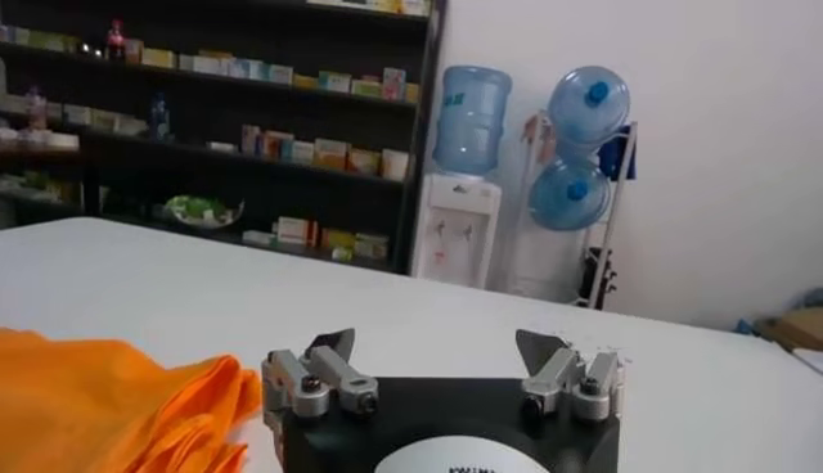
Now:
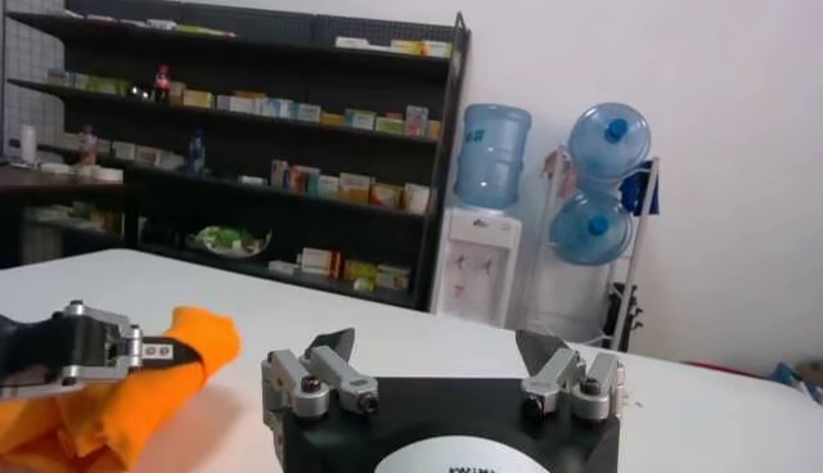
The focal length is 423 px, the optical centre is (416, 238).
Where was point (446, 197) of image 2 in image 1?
[425, 163]
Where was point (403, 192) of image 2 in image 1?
[380, 158]
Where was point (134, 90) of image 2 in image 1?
[85, 48]
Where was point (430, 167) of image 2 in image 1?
[408, 132]
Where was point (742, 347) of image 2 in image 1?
[708, 307]
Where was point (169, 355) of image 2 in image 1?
moved
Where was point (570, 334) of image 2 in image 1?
[547, 298]
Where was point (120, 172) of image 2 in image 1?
[75, 138]
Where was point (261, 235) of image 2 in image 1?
[234, 205]
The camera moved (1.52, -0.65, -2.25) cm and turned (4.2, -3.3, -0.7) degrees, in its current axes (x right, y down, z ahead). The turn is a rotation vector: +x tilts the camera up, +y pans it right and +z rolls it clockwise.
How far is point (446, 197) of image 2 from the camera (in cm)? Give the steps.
In image 1: (425, 163)
Lens distortion: small
Corrected for the turn = (425, 163) rotated by (-4.2, 3.3, 0.7) degrees = (450, 195)
Parallax in x = 450 − 446 = 4 px, too small to triangulate
Depth by eye ≈ 194.9 cm
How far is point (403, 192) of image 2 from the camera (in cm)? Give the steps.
In image 1: (380, 158)
Lens distortion: small
Corrected for the turn = (380, 158) rotated by (-4.2, 3.3, 0.7) degrees = (405, 190)
Parallax in x = 405 − 403 = 2 px, too small to triangulate
Depth by eye ≈ 193.5 cm
